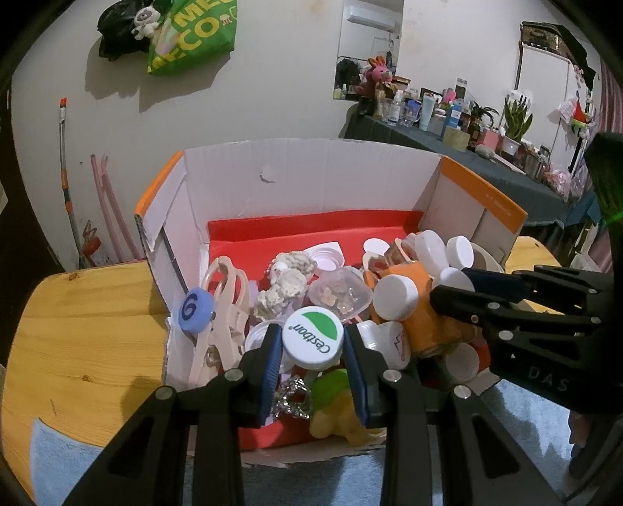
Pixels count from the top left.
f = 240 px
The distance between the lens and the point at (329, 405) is 10.4 cm.
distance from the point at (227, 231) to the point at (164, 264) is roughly 10.8 cm
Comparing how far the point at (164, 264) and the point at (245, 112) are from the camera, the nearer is the point at (164, 264).
